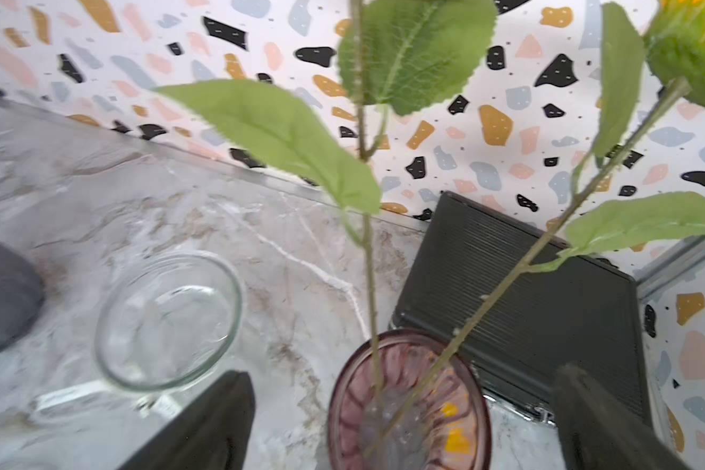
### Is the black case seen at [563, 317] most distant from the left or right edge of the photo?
left

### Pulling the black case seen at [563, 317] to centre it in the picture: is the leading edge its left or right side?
left

